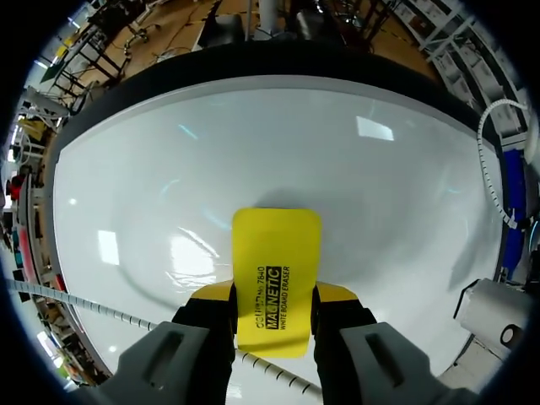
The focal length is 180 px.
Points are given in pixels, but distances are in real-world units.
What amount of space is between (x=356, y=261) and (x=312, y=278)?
52 millimetres

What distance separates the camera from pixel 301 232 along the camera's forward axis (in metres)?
0.092

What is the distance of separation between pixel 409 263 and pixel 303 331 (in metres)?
0.112

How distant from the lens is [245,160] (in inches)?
4.76

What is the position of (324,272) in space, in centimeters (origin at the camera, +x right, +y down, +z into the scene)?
(3.7, 4.8, 12.1)

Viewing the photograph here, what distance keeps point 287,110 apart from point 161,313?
0.692 feet

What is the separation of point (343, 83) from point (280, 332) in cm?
19.5

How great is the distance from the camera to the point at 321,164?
0.396 feet

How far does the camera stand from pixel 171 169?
0.398 feet

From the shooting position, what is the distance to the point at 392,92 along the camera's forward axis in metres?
0.119

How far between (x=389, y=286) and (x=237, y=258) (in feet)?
0.430

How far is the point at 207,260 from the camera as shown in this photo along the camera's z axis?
0.398 ft

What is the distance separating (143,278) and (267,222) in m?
0.136

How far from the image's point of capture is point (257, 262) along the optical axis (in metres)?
0.091

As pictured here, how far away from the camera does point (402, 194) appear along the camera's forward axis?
0.396 ft

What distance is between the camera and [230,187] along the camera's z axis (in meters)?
0.121

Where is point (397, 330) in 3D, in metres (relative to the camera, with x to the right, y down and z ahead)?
(0.132, 0.133, 0.120)

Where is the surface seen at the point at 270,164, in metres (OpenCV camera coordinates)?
(-0.003, -0.029, 0.121)
